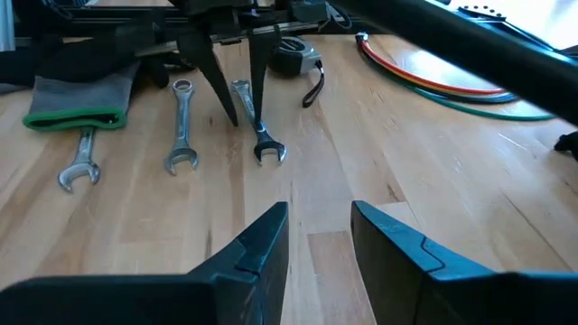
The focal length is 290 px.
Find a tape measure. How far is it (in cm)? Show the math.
Pixel: (293, 59)
Edges: (290, 77), (318, 52)
Size in the image = sqrt((318 - 290)^2 + (77 - 52)^2) = 38 px
Physical size ≈ 4.7 cm
Depth = focal length * physical size / size in the image = 290 * 4.7 / 38 = 35.9 cm
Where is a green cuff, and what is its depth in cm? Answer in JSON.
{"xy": [78, 95], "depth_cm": 27.8}
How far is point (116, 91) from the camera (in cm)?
29.4
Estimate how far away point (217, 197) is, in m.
0.23
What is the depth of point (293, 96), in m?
0.34
